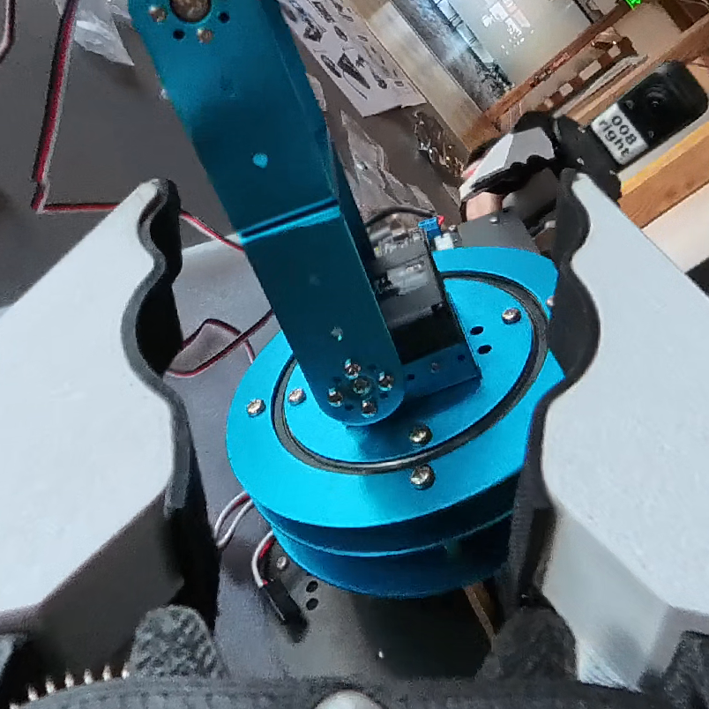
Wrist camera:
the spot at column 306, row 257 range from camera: 170 millimetres
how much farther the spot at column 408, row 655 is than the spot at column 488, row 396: 38 millimetres
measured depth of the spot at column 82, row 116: 344 millimetres
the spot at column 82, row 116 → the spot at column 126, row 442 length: 315 millimetres
